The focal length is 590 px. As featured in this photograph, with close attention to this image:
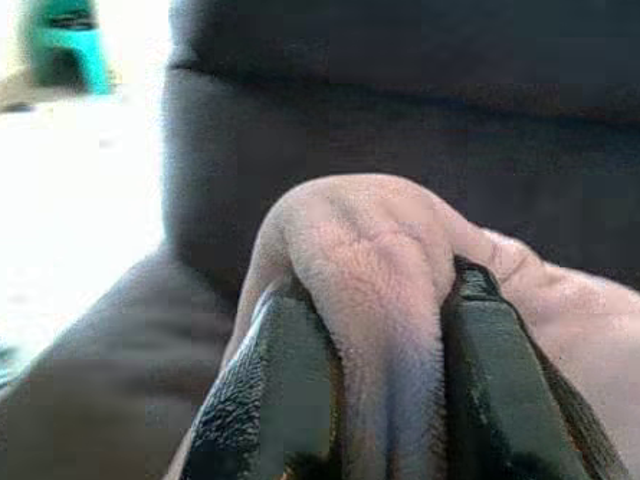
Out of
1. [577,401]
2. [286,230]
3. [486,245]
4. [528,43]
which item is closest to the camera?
[577,401]

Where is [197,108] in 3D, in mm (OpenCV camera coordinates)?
(-103, -112, 494)

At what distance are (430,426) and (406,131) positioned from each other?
407 mm

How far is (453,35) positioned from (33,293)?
0.834m

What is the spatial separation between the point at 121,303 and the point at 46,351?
6.9cm

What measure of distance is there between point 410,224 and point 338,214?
0.011 m

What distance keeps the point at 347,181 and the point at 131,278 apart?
478mm

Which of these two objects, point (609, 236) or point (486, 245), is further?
point (609, 236)

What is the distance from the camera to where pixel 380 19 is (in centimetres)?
42.7

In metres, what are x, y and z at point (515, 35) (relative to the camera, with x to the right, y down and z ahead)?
(0.142, -0.149, 0.414)

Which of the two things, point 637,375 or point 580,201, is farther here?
point 580,201

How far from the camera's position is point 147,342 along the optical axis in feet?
1.491

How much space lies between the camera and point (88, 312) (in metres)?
0.503

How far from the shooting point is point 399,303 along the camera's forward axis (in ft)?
0.235

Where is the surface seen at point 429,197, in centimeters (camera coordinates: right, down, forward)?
(1.9, -0.7, 9.8)

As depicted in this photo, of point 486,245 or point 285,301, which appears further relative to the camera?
point 486,245

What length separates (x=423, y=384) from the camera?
68 millimetres

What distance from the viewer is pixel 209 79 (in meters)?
0.491

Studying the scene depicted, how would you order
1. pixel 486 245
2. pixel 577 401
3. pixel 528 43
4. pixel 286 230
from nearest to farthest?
1. pixel 577 401
2. pixel 286 230
3. pixel 486 245
4. pixel 528 43

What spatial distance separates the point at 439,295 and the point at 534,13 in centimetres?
39.4

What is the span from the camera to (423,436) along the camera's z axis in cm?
6.6

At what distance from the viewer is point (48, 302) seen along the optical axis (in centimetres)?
96.0

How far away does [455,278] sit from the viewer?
0.083 metres
